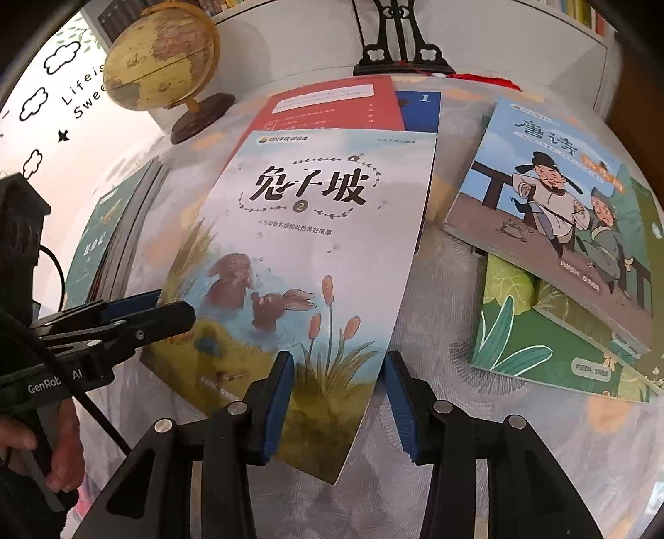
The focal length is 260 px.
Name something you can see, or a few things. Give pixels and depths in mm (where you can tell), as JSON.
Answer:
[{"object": "pale rabbit-cover book", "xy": [315, 232], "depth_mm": 150}, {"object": "black stand", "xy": [399, 54]}, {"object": "blue poetry book", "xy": [552, 199]}, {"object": "globe", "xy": [161, 54]}, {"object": "green book", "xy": [540, 353], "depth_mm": 96}]

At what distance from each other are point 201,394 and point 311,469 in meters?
0.079

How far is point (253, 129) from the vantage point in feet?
0.749

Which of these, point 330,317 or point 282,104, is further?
point 282,104

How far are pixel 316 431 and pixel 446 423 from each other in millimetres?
70

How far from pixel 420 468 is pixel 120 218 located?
330mm

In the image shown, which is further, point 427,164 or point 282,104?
point 282,104

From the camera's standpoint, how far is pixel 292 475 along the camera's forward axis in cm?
10.8

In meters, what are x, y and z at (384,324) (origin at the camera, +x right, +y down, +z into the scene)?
(0.024, 0.015, 0.124)

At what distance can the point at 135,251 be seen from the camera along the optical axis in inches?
8.10

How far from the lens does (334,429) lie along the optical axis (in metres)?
0.112

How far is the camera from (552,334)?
0.096 meters

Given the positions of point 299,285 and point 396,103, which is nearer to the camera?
point 299,285

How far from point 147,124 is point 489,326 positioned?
0.834 metres

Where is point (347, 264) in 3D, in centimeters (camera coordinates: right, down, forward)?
(0.7, -1.6, 13.9)

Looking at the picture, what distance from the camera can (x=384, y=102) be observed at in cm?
20.1

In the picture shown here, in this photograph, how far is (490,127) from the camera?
0.147 meters

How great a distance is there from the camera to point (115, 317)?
13.3cm
